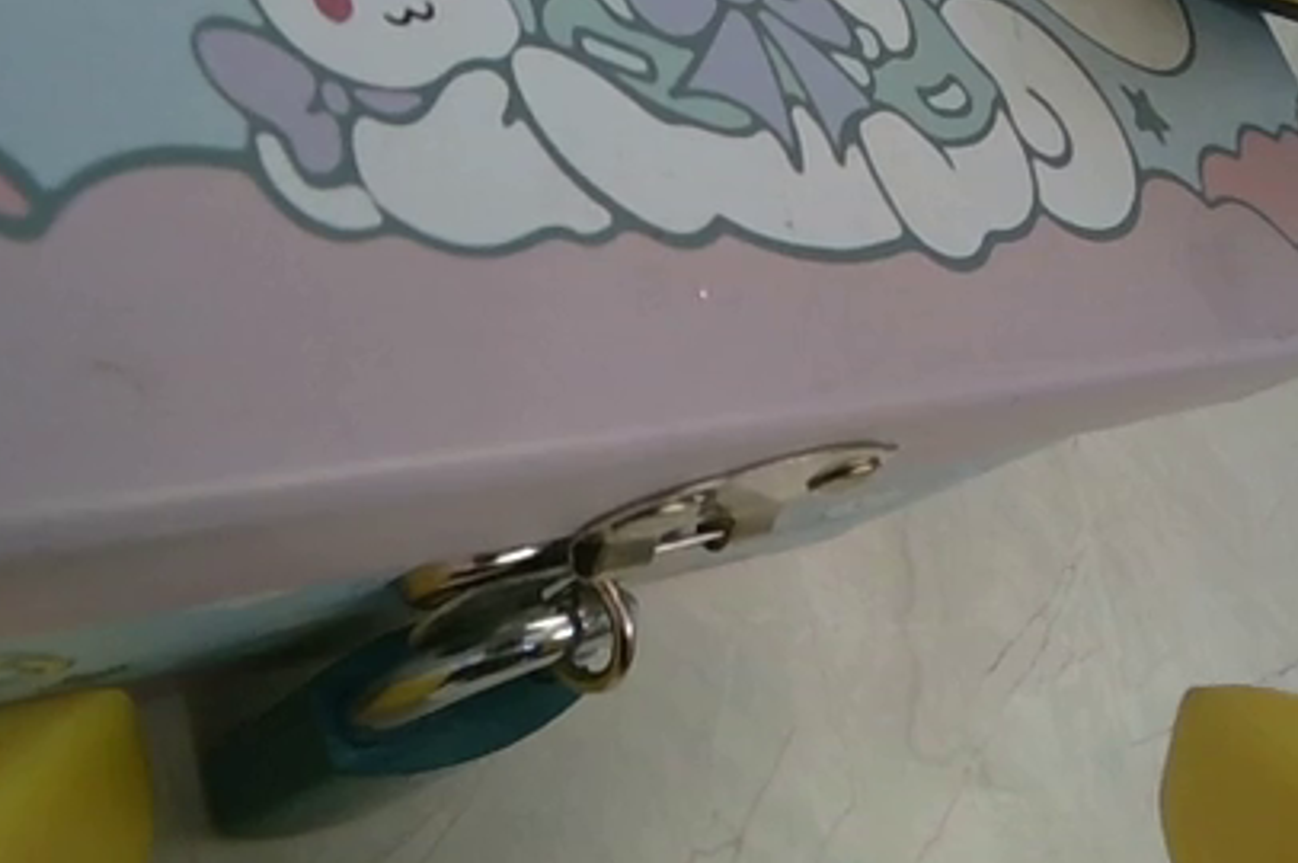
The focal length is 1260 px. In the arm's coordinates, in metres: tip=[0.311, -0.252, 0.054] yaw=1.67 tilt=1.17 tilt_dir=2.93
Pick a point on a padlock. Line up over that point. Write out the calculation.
Padlock: pixel (394, 701)
Going straight down, the gripper lands at: (419, 844)
Gap right in the picture ~ -0.019 m
Gap up in the picture ~ 0.002 m
Picture right, in the arm's axes = (cos(yaw), sin(yaw)) = (cos(1.67), sin(1.67)) = (-0.099, 0.995)
Picture up, in the arm's axes = (-sin(yaw), cos(yaw)) = (-0.995, -0.099)
Move = gap right * picture right + gap up * picture up = -0.019 * (-0.099, 0.995) + 0.002 * (-0.995, -0.099) = (0.000, -0.019) m
Target = tip + move = (0.311, -0.252) + (0.000, -0.019) = (0.311, -0.271) m
Distance to move = sqrt(0.000**2 + (-0.019)**2) = 0.019 m
Lined up already (within 0.02 m)? 0.019 < 0.02, so yes
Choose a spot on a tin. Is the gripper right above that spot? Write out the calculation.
Tin: pixel (602, 311)
Going straight down, the gripper lands at: (419, 844)
Gap right in the picture ~ -0.030 m, after correcting for the viewing angle (in raw pixels, the point is right of the landing spot)
Gap up in the picture ~ 0.007 m
Picture right, in the arm's axes = (cos(yaw), sin(yaw)) = (cos(1.67), sin(1.67)) = (-0.099, 0.995)
Picture up, in the arm's axes = (-sin(yaw), cos(yaw)) = (-0.995, -0.099)
Move = gap right * picture right + gap up * picture up = -0.030 * (-0.099, 0.995) + 0.007 * (-0.995, -0.099) = (-0.004, -0.031) m
Target = tip + move = (0.311, -0.252) + (-0.004, -0.031) = (0.307, -0.283) m
Distance to move = sqrt((-0.004)**2 + (-0.031)**2) = 0.031 m
Lined up (within 0.02 m)? 0.031 >= 0.02, so no
